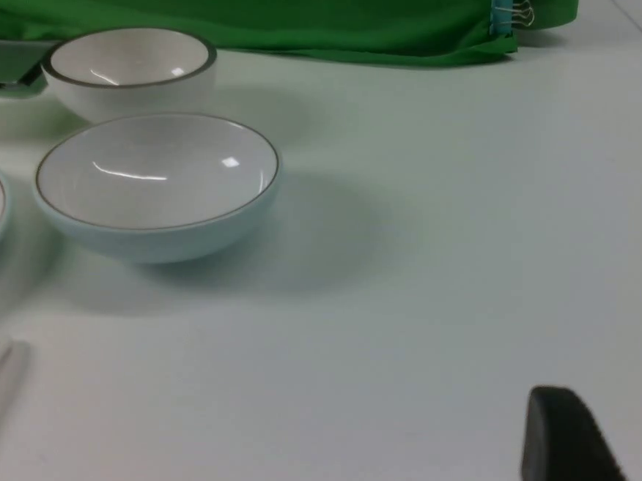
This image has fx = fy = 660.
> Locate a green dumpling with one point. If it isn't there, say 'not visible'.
not visible
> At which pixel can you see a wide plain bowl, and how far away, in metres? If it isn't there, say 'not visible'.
column 157, row 183, 0.447 meters
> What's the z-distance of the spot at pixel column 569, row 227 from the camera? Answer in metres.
0.401 meters
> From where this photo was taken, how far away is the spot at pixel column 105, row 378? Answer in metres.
0.307 meters
